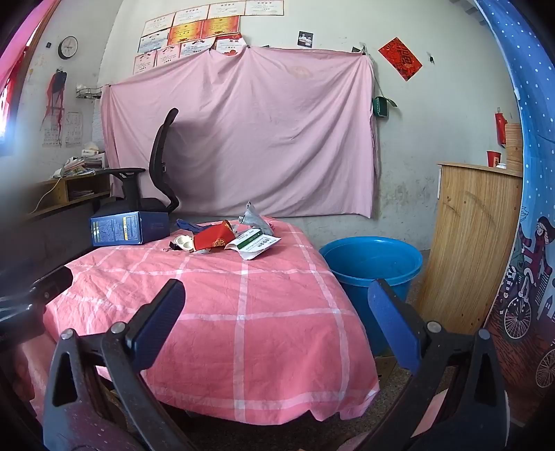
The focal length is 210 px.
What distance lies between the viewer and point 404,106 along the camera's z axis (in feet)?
3.775

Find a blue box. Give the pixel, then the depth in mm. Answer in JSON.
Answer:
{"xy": [128, 231], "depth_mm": 398}

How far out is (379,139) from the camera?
4.009ft

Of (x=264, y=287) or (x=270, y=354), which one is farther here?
(x=264, y=287)

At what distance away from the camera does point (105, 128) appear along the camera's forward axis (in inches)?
40.13

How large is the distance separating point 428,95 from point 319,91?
95.2 centimetres

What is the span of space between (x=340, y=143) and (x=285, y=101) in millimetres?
417

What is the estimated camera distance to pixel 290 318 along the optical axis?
201 millimetres

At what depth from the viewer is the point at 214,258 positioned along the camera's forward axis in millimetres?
343

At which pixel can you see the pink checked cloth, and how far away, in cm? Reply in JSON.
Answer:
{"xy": [243, 312], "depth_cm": 21.4}

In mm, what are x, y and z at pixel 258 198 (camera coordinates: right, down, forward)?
(-93, -134, 1265)

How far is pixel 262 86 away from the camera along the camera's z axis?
110.5cm

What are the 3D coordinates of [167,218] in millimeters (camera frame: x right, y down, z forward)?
(-291, -7, 532)

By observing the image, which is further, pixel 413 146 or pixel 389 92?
pixel 413 146

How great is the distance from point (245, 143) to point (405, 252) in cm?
102.7

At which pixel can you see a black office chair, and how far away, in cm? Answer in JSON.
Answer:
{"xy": [157, 159], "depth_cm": 85.1}

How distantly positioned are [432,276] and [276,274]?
2.492 feet

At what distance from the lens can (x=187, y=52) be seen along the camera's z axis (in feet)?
3.348

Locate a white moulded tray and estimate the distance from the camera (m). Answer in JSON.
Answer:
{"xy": [184, 242], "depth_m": 0.406}

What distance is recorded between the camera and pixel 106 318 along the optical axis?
7.10 inches

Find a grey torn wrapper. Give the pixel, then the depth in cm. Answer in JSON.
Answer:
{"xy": [253, 217], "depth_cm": 41.2}

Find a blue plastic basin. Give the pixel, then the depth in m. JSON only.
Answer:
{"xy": [373, 264], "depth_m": 0.566}
